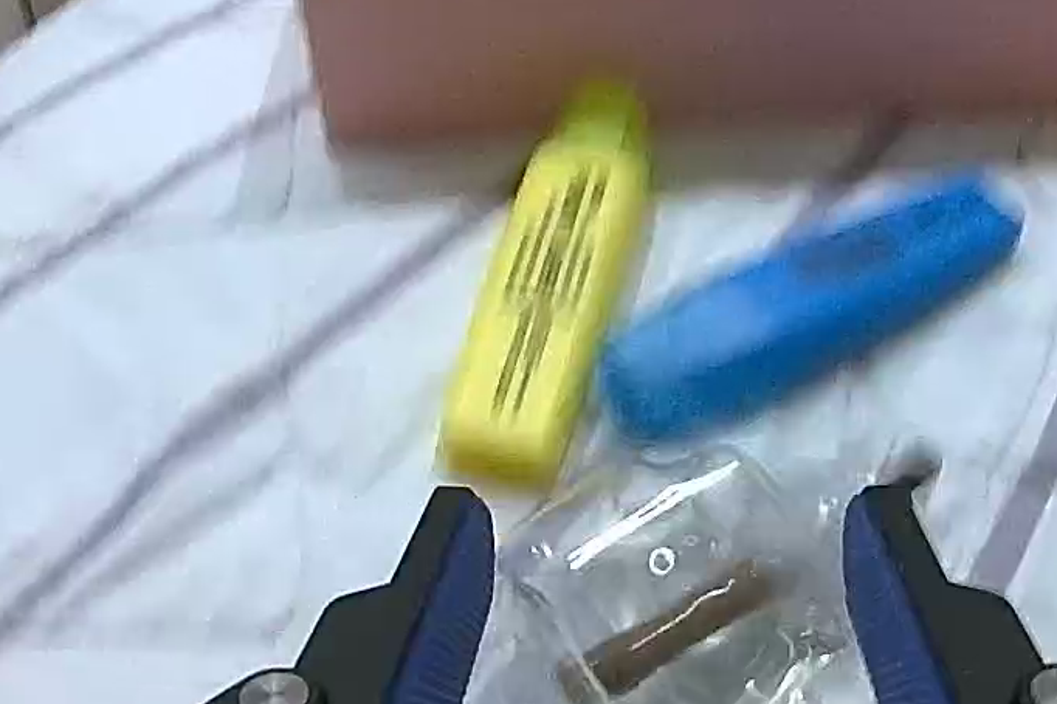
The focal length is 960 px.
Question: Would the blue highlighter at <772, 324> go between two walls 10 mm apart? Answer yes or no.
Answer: no

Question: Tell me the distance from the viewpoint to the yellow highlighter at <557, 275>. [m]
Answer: Maybe 0.176 m.

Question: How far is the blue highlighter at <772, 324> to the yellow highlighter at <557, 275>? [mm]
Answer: The distance is about 41 mm.

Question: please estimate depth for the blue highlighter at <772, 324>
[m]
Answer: That's 0.169 m.

